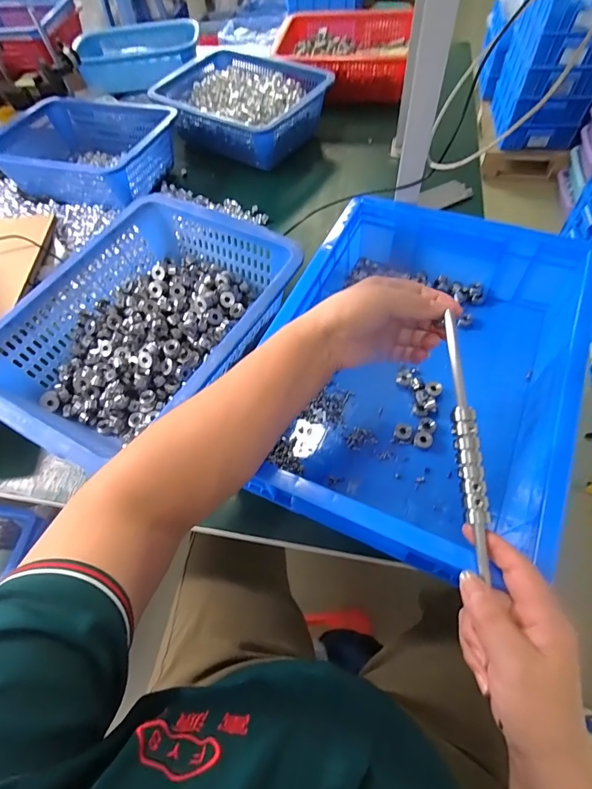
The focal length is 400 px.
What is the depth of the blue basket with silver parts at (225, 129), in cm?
80.0
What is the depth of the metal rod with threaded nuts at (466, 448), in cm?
31.3
